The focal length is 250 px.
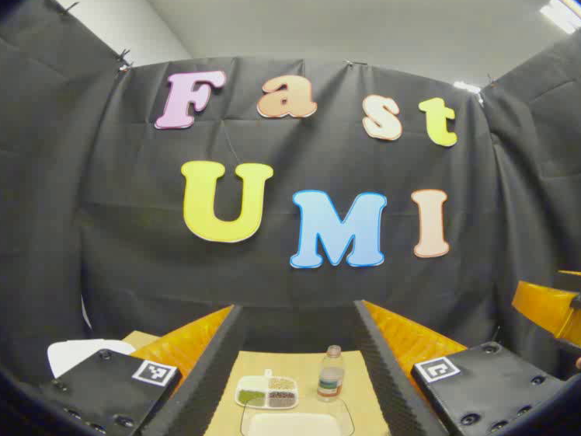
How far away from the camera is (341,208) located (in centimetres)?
97.3

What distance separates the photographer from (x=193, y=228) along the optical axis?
93.3 centimetres

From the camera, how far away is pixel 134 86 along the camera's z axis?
0.942 m

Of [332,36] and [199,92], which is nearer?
[199,92]

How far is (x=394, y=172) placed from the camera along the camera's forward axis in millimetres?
981

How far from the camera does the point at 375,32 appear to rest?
1671 millimetres

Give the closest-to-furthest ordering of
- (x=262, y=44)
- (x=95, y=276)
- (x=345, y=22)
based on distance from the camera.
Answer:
(x=95, y=276)
(x=345, y=22)
(x=262, y=44)

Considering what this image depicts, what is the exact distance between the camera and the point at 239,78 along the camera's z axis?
0.981 meters

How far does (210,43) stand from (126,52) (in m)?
1.579

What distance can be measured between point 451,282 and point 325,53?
8.819 ft

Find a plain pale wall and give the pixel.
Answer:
(114, 16)

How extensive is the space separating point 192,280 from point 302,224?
1.707 feet

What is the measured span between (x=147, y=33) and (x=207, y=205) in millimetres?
2219

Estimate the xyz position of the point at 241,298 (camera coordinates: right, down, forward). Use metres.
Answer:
(-0.198, 0.369, 0.940)

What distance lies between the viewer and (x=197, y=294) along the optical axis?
92.7cm

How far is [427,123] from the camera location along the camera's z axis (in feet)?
3.199

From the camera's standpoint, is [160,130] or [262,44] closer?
[160,130]

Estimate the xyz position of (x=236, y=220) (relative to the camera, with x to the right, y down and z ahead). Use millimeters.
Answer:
(-210, 12, 947)
